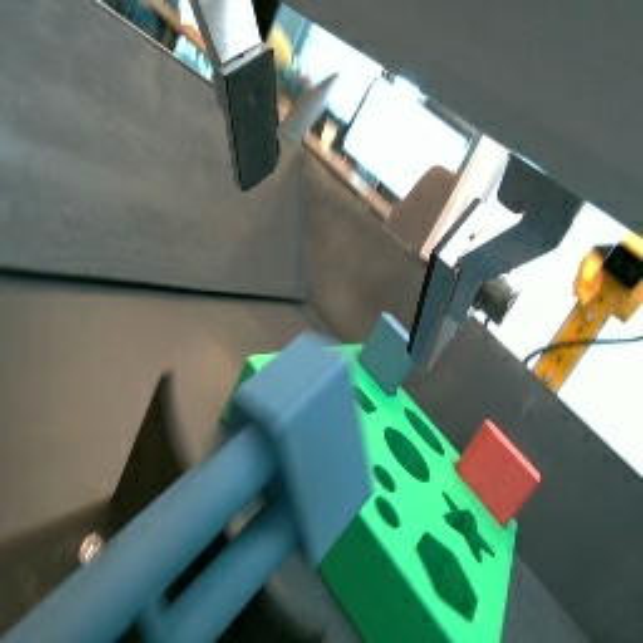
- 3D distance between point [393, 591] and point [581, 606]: 13.9 in
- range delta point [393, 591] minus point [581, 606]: -8.0 in
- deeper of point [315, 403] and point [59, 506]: point [59, 506]
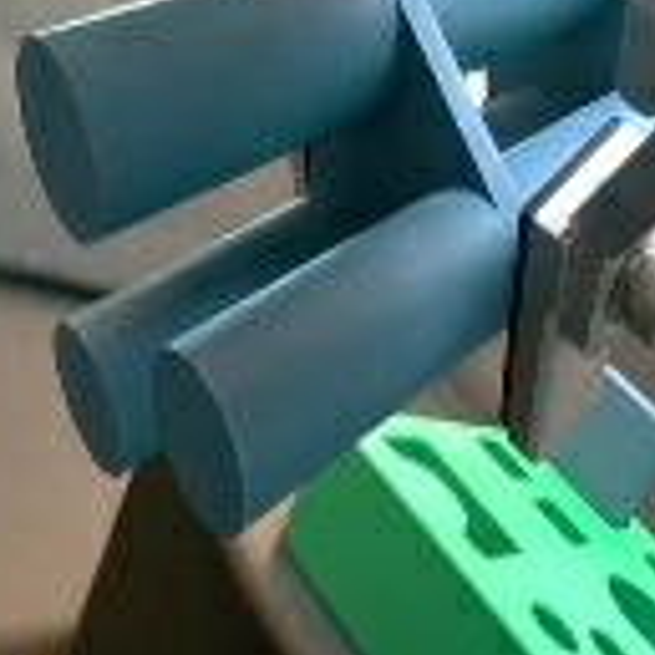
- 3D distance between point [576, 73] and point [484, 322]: 2.4 in
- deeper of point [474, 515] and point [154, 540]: point [474, 515]
